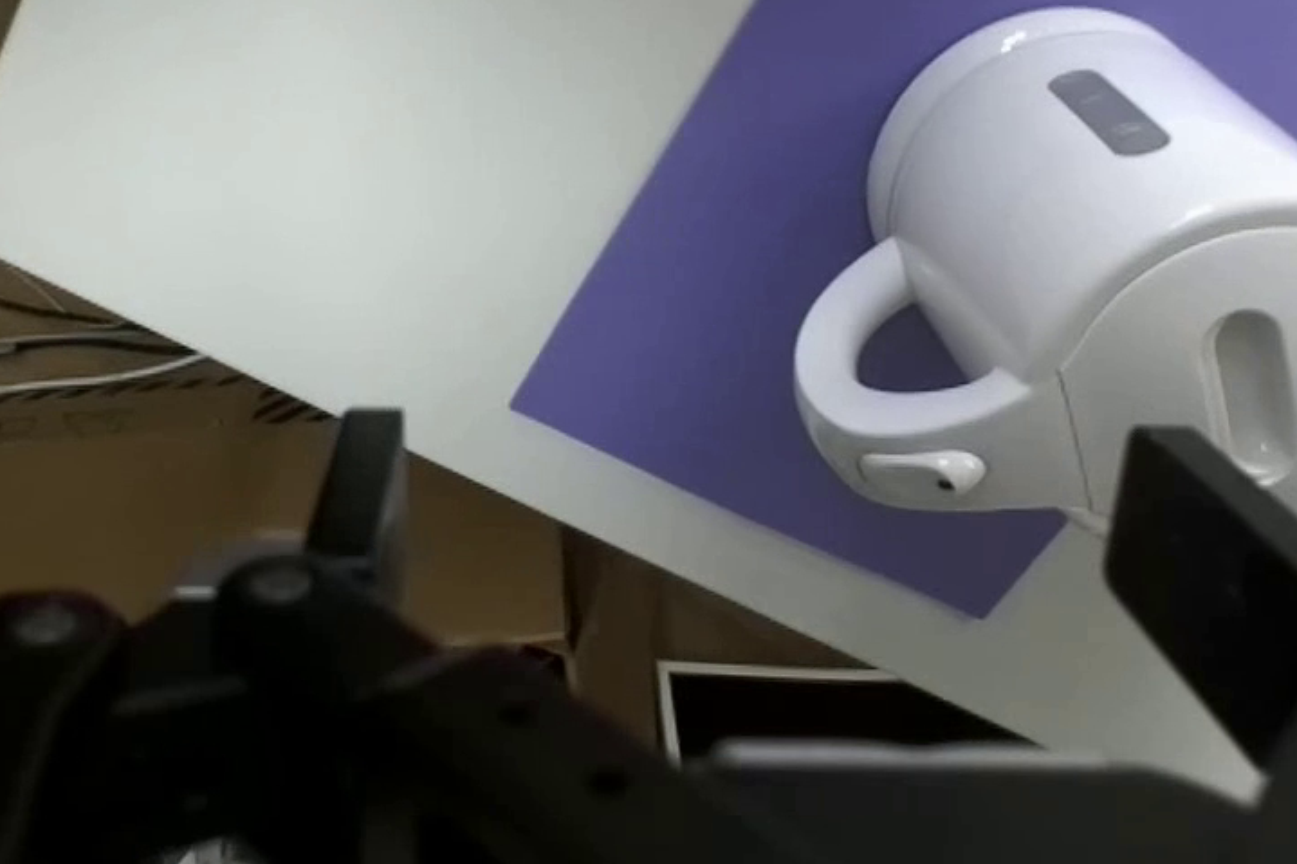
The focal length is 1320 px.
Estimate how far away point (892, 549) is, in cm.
62.4
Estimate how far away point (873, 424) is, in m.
0.406
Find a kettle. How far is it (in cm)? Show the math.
Location: (1155, 271)
Opposite edges: (1025, 506), (1268, 122)
Apparent size = √((1268 - 1025)² + (506 - 122)²) = 454 px
Actual size ≈ 13.7 cm
Distance = focal length × actual size / apparent size = 1320 × 13.7 / 454 = 39.8 cm
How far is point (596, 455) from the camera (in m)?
0.602
